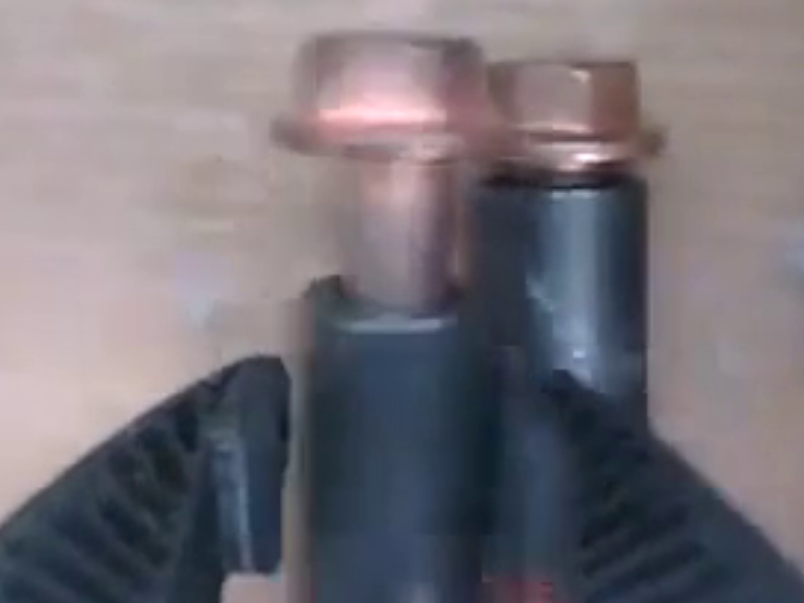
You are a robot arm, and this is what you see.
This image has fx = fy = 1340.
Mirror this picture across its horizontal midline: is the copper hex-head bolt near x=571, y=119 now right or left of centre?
right
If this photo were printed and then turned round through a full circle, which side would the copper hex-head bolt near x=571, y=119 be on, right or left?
right
